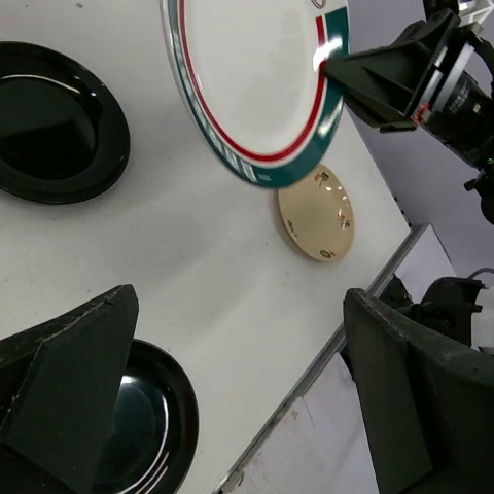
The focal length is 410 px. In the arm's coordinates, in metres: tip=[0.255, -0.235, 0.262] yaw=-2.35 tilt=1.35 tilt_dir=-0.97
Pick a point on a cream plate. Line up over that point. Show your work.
Cream plate: at (316, 206)
Spot straight below the gripper: (54, 359)
Error right in the image ~ 0.306 m
Error up in the image ~ 0.239 m
Image right, in the arm's axes = (cos(yaw), sin(yaw)) = (cos(-2.35), sin(-2.35)) = (-0.703, -0.711)
Image up, in the arm's axes = (-sin(yaw), cos(yaw)) = (0.711, -0.703)
Move = error right * image right + error up * image up = 0.306 * (-0.703, -0.711) + 0.239 * (0.711, -0.703) = (-0.045, -0.386) m
Target = tip + move = (0.255, -0.235) + (-0.045, -0.386) = (0.210, -0.621) m
Distance to move = sqrt((-0.045)**2 + (-0.386)**2) = 0.389 m
Lined up before the move (within 0.02 m)? 0.389 >= 0.02, so no
